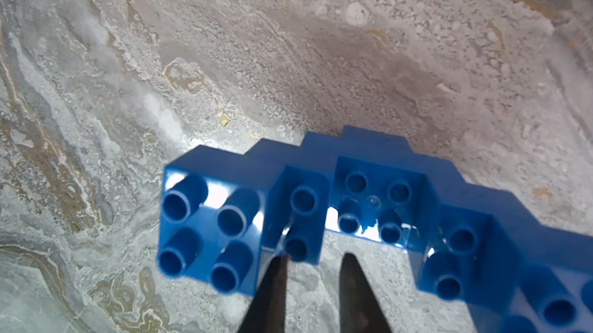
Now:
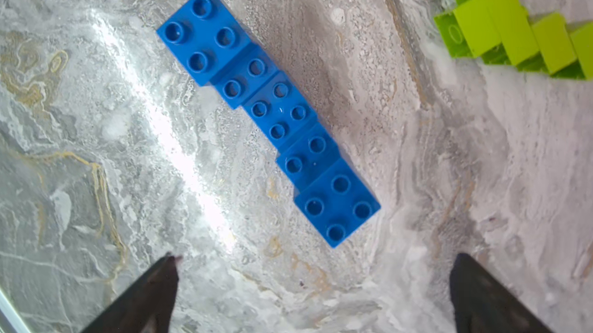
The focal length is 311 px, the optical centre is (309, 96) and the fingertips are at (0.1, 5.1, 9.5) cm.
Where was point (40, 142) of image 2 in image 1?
out of view
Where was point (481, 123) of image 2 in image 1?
out of view
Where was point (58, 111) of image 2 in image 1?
[179, 325]
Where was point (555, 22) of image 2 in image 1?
out of view
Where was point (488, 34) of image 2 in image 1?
out of view
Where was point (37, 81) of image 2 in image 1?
[145, 311]
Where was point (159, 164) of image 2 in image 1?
[296, 314]
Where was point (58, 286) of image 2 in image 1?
out of view
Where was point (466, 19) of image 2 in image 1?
out of view
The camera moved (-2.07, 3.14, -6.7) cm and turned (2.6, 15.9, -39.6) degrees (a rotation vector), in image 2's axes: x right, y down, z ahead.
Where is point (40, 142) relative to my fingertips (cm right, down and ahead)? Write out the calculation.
In image 1: out of view, so can't triangulate
Depth ≈ 22.0 cm
Right of the camera ≈ -19.1 cm
Down from the camera ≈ 3.1 cm
Offset = (right, down, depth) − fingertips = (-19.1, 3.1, 22.0) − (0.1, 5.1, 9.5) = (-19.2, -2.0, 12.5) cm
Between the fingers? no
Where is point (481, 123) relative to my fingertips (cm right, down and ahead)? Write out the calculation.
In image 1: out of view, so can't triangulate
Depth ≈ 23.0 cm
Right of the camera = (x − centre x) × depth ÷ focal length = (481 − 309) × 23.0 ÷ 311 = 12.7 cm
Down from the camera = (y − centre y) × depth ÷ focal length = (123 − 96) × 23.0 ÷ 311 = 2.0 cm
Offset = (right, down, depth) − fingertips = (12.7, 2.0, 23.0) − (0.1, 5.1, 9.5) = (12.6, -3.1, 13.5) cm
Between the fingers? no
